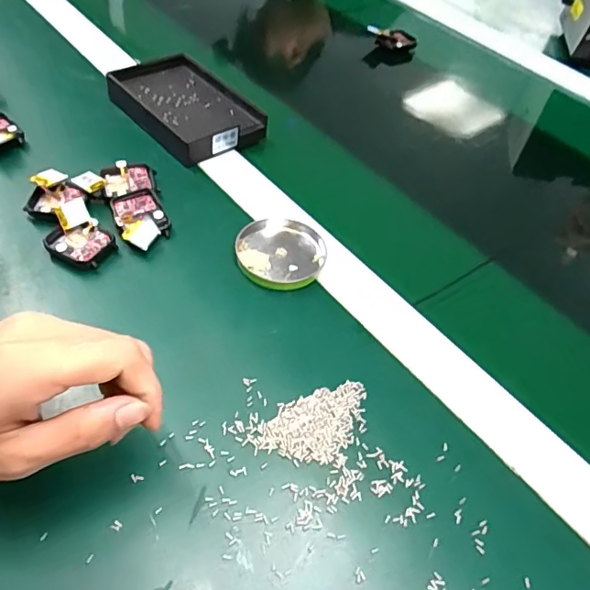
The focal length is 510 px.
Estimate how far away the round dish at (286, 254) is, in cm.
37.8
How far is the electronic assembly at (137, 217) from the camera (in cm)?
38.2
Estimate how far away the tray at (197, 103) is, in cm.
47.8
